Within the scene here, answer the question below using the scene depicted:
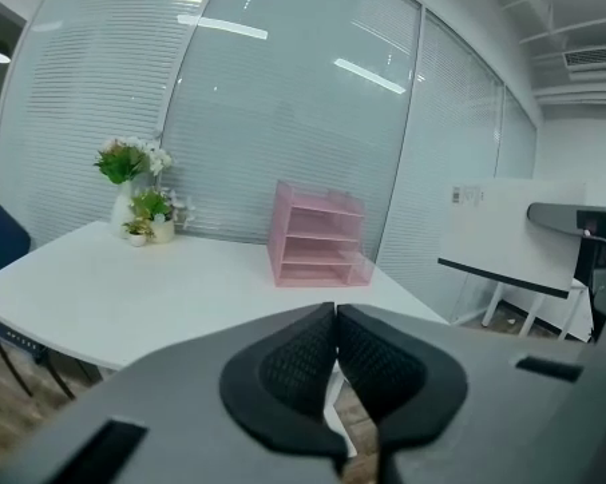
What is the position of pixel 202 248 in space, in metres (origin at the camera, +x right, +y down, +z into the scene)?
(-0.377, 0.030, 0.748)

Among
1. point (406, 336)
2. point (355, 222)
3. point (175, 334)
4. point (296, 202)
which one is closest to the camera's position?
point (406, 336)

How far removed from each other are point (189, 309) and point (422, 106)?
4.573 ft

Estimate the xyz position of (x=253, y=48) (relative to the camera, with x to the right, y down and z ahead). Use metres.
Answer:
(-0.252, -0.807, 0.632)

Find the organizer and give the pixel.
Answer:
(315,238)

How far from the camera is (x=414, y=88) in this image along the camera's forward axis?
2.690 ft

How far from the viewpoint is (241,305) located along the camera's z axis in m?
0.509

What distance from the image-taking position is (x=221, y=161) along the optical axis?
0.772 meters

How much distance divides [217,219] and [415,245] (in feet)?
3.661

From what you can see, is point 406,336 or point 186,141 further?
point 186,141

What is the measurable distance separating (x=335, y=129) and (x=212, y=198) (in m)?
0.622

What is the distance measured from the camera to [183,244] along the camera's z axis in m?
0.736

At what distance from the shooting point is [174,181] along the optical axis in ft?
2.484

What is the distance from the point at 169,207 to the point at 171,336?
0.463 metres

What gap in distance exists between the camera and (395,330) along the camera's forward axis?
7.6cm

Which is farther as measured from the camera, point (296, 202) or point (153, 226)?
point (153, 226)

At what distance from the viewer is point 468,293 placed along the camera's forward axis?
1.547 meters

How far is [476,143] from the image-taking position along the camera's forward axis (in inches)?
41.33
